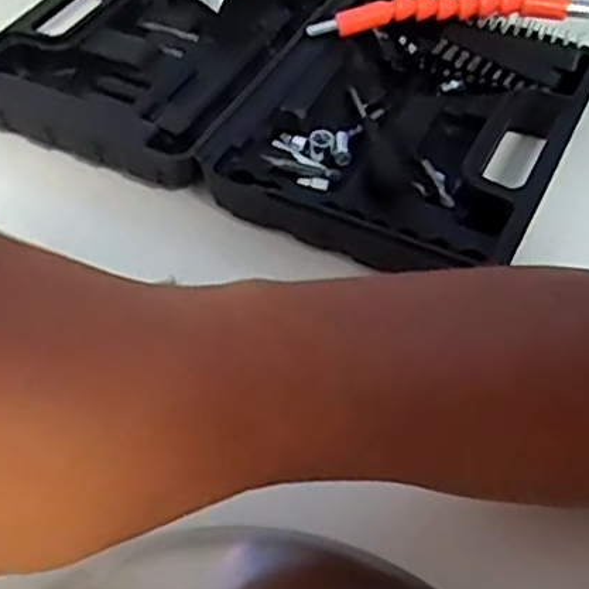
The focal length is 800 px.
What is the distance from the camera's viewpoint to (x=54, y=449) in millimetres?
154

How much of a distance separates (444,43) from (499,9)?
4.0 centimetres

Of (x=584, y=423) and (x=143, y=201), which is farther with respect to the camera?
(x=143, y=201)

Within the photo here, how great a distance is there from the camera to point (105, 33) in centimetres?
52.7

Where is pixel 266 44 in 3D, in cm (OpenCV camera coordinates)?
(-1.9, -16.1, 53.2)

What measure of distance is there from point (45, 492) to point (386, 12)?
1.361 feet

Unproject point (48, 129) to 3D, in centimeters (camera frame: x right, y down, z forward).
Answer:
(-13.9, -9.3, 45.8)

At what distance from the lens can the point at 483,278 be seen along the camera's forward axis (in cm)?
26.1

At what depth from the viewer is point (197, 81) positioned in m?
0.510

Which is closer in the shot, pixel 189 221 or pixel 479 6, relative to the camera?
pixel 189 221

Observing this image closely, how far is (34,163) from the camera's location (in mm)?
481

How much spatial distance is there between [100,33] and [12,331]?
41.5cm

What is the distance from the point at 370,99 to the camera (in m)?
0.500

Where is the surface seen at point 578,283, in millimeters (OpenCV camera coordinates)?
(100, -4, 288)

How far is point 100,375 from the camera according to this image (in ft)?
0.538

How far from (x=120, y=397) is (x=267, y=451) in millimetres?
41

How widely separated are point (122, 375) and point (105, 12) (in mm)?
428

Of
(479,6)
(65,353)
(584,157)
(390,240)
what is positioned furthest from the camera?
(584,157)

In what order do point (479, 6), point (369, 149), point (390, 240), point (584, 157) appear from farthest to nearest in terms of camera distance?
point (584, 157)
point (479, 6)
point (369, 149)
point (390, 240)

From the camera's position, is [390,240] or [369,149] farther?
[369,149]

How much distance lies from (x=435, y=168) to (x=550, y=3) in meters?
0.146

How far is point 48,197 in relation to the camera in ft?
1.566

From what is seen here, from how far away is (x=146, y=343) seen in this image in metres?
0.174
